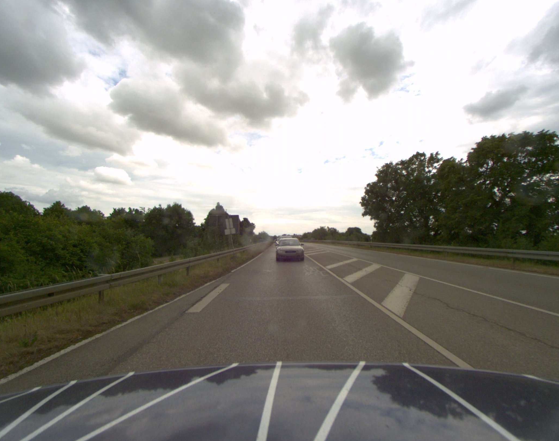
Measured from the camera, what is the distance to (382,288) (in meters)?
7.33

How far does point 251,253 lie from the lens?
69.8 ft

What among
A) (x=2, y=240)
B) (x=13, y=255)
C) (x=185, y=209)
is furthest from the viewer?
(x=185, y=209)

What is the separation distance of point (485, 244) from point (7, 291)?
28.0 m

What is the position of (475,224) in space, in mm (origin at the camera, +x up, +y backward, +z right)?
(-294, -16537, 13185)

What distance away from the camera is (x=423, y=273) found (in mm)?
9739

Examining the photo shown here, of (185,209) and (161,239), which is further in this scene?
(185,209)

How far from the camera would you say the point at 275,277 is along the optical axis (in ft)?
32.7

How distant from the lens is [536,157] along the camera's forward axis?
15791 mm

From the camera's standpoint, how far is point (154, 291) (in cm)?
666

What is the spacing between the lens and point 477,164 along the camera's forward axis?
17.4 meters

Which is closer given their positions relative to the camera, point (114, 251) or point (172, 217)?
point (114, 251)

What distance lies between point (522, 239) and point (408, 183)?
10.2 m

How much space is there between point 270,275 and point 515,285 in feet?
26.4

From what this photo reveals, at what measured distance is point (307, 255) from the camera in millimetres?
20228

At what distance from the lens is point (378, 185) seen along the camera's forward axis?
25824 millimetres

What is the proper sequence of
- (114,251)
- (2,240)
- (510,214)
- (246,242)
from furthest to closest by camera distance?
(246,242) → (114,251) → (510,214) → (2,240)

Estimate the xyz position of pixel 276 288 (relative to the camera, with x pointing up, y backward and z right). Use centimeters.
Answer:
(-220, -774, -9)

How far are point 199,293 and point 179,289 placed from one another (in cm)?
59

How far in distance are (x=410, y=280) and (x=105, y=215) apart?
60688 millimetres

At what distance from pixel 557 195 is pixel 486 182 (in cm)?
479

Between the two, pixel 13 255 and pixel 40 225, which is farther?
pixel 40 225

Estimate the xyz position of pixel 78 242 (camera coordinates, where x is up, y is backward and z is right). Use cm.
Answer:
(-151, -1643, -1348)
